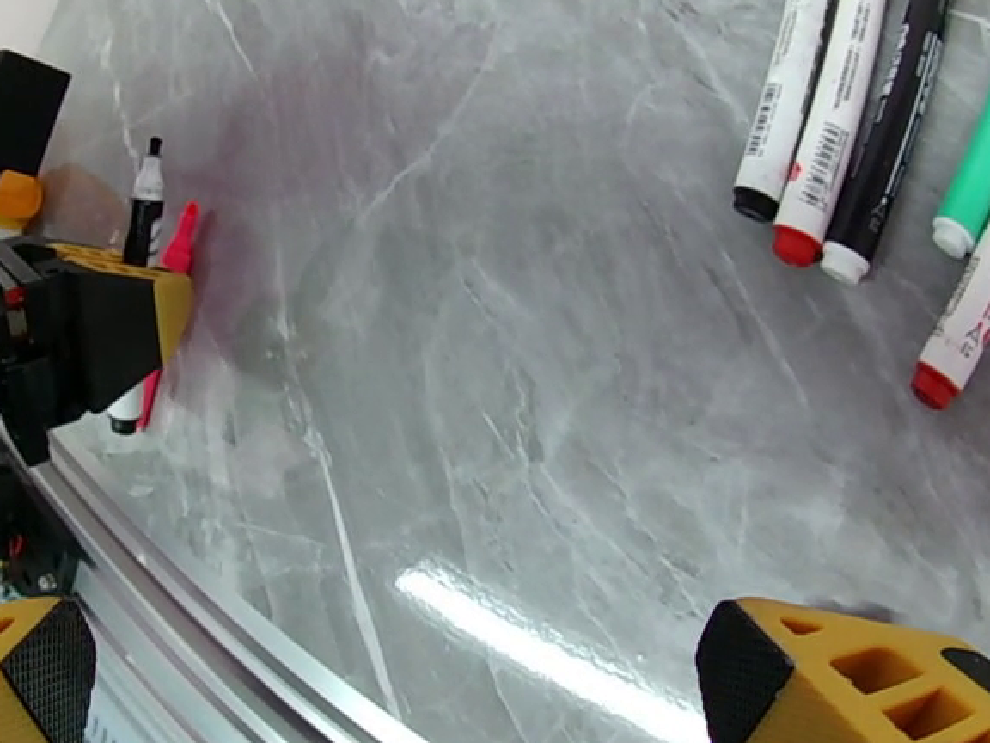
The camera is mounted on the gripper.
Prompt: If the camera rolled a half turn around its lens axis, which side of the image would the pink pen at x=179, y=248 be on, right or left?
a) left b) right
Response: b

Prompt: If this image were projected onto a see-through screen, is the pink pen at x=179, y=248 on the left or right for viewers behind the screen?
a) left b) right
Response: b

